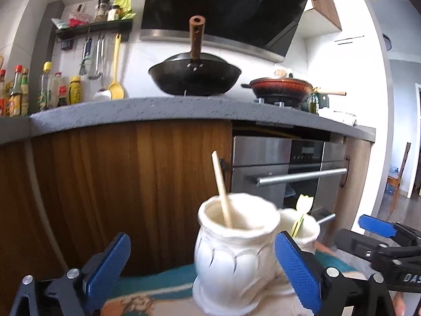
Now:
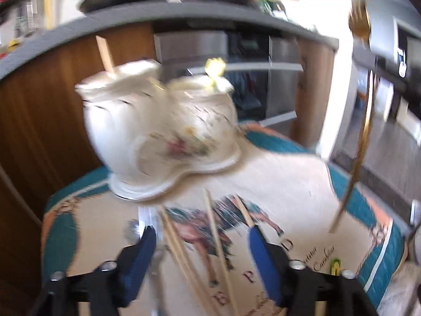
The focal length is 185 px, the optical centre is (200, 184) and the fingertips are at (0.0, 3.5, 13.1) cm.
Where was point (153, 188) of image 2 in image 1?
[241, 309]
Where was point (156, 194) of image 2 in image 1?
[243, 315]
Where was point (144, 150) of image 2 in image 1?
[252, 288]
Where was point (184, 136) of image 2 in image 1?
[280, 273]
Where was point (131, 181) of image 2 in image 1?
[225, 304]
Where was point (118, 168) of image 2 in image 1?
[218, 295]
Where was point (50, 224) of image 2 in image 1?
[118, 315]
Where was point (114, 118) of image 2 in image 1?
[239, 265]
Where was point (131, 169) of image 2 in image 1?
[233, 299]
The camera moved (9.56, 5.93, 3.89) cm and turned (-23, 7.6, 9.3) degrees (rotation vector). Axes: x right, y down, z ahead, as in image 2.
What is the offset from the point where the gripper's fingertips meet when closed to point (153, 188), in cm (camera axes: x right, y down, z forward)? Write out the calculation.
Match in image 1: (241, 309)
Lens distortion: too large to triangulate
Depth ≈ 21.1 cm
Right of the camera ≈ -5.5 cm
Down from the camera ≈ 0.4 cm
Offset = (right, down, depth) - fingertips = (-5.5, 0.4, 21.1) - (0.0, 3.5, 13.1) = (-5.5, -3.1, 8.0) cm
Between the fingers? no
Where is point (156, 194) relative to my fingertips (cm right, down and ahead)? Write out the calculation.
Match in image 1: (243, 315)
Lens distortion: too large to triangulate
Depth ≈ 20.8 cm
Right of the camera ≈ -5.1 cm
Down from the camera ≈ 1.1 cm
Offset = (right, down, depth) - fingertips = (-5.1, 1.1, 20.8) - (0.0, 3.5, 13.1) = (-5.1, -2.4, 7.7) cm
Between the fingers? no
